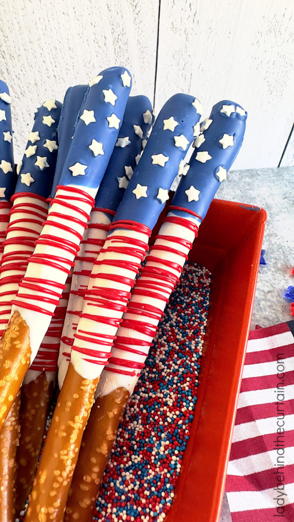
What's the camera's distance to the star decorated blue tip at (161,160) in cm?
19.6 centimeters.
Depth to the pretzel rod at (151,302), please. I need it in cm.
20.0 centimeters.
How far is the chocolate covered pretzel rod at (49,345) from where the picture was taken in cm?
20.5 centimeters.
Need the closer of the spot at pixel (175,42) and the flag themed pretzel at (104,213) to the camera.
The flag themed pretzel at (104,213).
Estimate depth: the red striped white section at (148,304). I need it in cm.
20.0 centimeters.
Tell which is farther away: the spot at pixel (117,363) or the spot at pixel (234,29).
The spot at pixel (234,29).
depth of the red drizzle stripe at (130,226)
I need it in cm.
19.3 centimeters.
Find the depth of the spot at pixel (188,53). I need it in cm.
27.7 centimeters.
